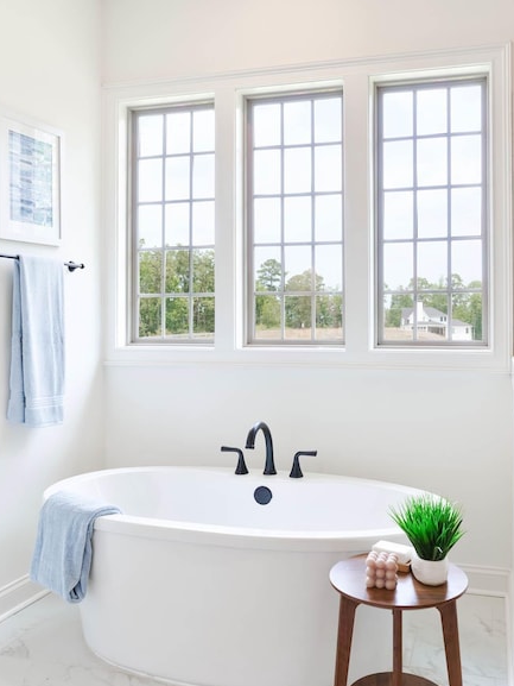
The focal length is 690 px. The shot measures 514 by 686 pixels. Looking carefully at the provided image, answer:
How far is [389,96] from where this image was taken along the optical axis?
3168 mm

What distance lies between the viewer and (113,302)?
11.6 ft

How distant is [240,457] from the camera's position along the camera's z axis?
3064 millimetres

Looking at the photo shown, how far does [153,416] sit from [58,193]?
1.16m

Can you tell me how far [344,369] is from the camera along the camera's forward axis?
3.15 meters

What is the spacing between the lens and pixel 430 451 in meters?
3.04

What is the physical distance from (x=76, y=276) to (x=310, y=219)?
1.15m

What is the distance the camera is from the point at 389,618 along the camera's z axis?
232 centimetres

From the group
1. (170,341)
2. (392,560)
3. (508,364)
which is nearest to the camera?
(392,560)

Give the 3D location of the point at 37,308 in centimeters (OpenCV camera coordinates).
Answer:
(-91, -15, 292)

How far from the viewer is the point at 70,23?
127 inches

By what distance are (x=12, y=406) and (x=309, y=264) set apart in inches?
57.6

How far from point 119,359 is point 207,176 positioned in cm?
102

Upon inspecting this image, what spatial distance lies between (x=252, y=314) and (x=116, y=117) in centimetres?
122

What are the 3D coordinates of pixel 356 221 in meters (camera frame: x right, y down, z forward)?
(0.46, -0.55, 3.12)

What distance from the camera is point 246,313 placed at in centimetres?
343

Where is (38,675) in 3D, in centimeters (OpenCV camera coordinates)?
(-73, 111, 245)

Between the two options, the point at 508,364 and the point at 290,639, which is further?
the point at 508,364

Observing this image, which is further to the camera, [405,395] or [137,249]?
[137,249]

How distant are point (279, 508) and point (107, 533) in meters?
0.85

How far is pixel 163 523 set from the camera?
2353 millimetres

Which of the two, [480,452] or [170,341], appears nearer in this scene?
[480,452]

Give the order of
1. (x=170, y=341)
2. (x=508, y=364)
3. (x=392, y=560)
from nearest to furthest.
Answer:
(x=392, y=560)
(x=508, y=364)
(x=170, y=341)
